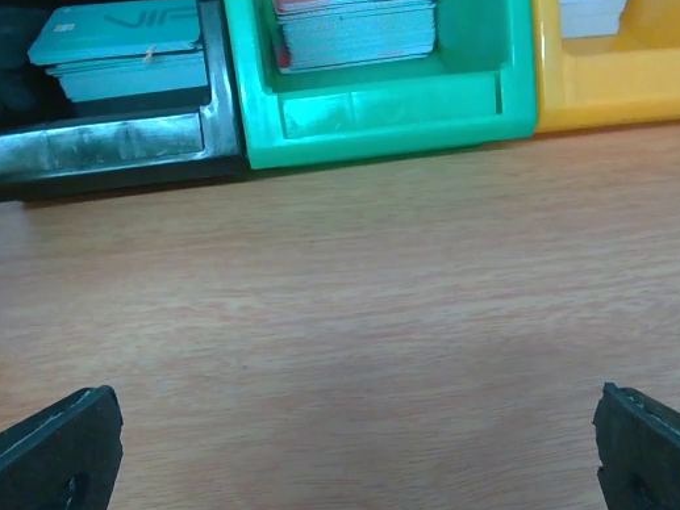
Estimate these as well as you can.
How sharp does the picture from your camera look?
A bit soft and grainy
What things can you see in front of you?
I can see a black bin, a green bin and a yellow bin holding stacks of cards, a wooden surface, and two dark gripper fingers.
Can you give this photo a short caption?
Coloured bins of cards on a wooden surface
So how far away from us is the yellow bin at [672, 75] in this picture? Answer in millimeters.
Roughly 213 millimetres.
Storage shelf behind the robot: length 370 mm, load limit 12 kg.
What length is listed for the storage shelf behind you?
The storage shelf's length is listed as 370 mm.
